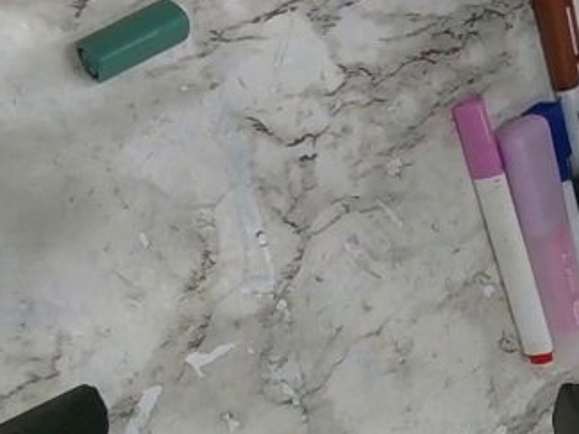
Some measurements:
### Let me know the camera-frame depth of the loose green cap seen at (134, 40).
22 centimeters.

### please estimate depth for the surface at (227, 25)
25 centimeters.

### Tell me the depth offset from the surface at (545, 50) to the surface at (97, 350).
-9 centimeters.

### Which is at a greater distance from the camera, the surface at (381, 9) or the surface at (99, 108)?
The surface at (381, 9).

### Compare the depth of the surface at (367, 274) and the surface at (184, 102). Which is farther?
The surface at (367, 274).

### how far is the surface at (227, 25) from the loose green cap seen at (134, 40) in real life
4 centimeters.

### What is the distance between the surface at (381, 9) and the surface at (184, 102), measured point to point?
8 centimeters.

